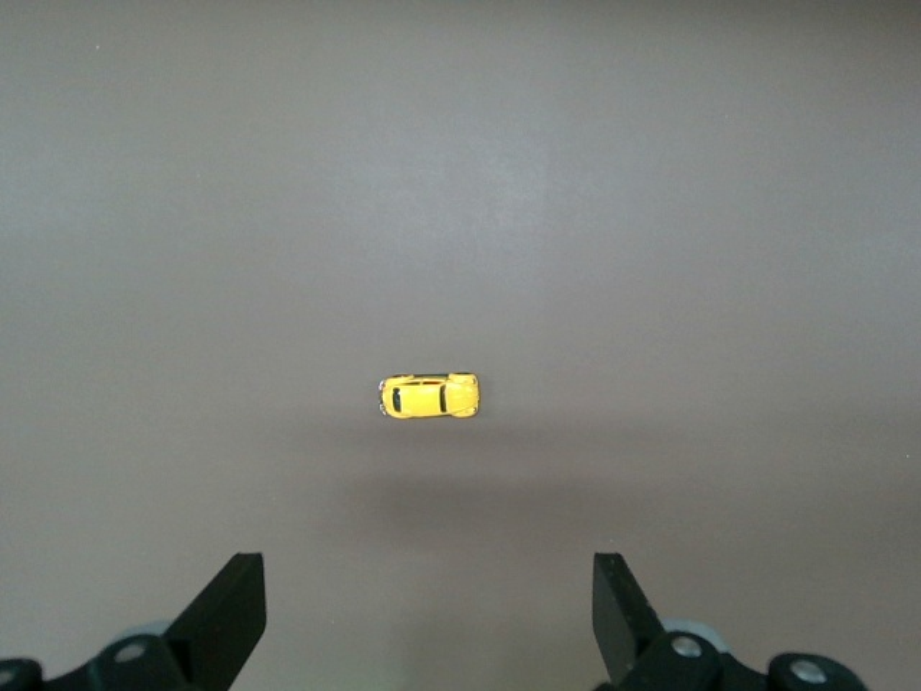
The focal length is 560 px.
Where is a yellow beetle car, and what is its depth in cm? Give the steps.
Position in the image: (428, 396)
Opposite edges: (380, 397), (480, 395)
Apparent span = sqrt((480 - 380)^2 + (397 - 395)^2) = 100 px
Physical span ≈ 10.7 cm
Distance = focal length * physical span / apparent span = 560 * 10.7 / 100 = 59.9 cm
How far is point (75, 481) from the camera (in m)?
0.655
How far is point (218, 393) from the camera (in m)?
0.635
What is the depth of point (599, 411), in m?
0.620
